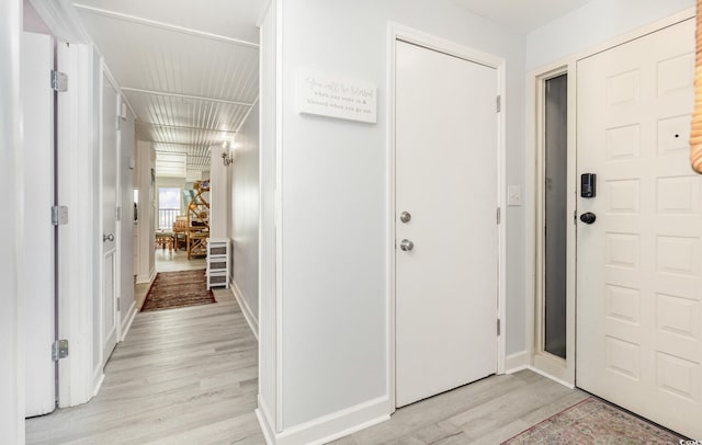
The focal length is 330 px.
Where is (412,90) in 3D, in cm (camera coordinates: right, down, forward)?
(35, -75, 188)

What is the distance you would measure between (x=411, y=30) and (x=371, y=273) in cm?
137

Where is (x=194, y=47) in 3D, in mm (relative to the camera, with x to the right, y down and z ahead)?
(-1059, -1185, 2238)

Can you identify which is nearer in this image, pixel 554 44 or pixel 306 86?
pixel 306 86

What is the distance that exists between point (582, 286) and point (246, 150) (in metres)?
3.30

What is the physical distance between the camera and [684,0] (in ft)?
5.22

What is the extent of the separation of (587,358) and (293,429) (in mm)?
1771

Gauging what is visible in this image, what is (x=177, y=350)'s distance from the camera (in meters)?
2.66

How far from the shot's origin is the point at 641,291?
1.78 meters

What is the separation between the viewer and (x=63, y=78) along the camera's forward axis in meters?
1.87

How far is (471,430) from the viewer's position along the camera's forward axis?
1686mm

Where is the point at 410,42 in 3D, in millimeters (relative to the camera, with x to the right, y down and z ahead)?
(336, -1015, 1858)

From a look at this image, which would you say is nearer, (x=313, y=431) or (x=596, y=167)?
(x=313, y=431)

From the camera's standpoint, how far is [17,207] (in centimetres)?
104

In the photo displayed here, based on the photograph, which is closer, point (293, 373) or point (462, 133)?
point (293, 373)

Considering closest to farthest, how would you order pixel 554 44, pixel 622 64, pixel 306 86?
pixel 306 86
pixel 622 64
pixel 554 44

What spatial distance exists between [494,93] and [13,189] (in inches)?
95.1

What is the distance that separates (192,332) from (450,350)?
2306 millimetres

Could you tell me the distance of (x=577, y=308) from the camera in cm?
206

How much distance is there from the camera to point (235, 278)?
4367 mm

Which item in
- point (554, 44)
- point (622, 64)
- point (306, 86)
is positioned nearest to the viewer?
point (306, 86)

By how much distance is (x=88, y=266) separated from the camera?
6.47 ft

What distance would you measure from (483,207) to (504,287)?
1.86ft
